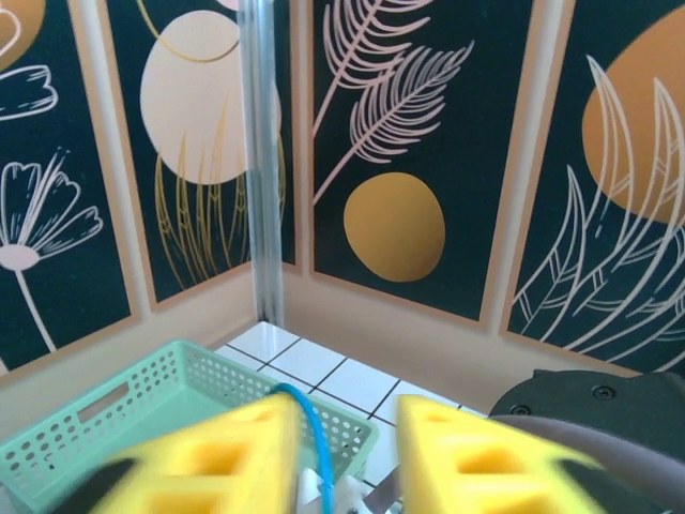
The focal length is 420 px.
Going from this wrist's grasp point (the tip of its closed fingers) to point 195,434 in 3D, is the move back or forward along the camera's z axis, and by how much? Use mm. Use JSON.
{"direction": "back", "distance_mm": 21}

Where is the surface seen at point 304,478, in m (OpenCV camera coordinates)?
(-0.014, 0.085, 0.163)

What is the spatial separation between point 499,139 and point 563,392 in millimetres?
457

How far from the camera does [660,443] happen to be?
0.117m

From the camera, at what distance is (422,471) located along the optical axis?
66 mm

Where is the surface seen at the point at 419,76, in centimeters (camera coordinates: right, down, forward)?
(10.6, -24.6, 56.7)

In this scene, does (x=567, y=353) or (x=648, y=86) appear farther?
(x=567, y=353)

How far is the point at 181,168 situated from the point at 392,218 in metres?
0.329

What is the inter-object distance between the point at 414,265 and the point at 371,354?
204 millimetres

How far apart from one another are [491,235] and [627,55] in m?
0.248

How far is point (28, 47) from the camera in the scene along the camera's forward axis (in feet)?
1.449

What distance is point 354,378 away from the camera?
2.224ft

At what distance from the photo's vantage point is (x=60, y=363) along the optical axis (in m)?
0.547

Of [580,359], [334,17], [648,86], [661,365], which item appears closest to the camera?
[648,86]

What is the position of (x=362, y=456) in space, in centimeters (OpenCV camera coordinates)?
(2.3, 20.8, 44.4)

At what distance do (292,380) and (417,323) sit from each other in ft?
0.728

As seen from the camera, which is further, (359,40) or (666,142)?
(359,40)

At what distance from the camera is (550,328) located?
57.8 cm

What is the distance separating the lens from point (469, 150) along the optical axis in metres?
0.562

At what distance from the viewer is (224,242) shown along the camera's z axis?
743mm

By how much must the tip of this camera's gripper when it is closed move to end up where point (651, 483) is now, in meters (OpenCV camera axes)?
(0.080, 0.025, 0.017)

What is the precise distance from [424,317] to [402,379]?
133 millimetres

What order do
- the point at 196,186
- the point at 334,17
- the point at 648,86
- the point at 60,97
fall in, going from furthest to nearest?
1. the point at 196,186
2. the point at 334,17
3. the point at 60,97
4. the point at 648,86

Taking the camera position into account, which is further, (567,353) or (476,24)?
(567,353)

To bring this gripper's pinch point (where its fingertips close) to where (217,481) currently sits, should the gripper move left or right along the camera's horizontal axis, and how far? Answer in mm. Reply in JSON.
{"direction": "left", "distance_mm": 19}

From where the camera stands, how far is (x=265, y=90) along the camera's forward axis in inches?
27.36

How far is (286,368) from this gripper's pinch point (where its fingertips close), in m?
0.623
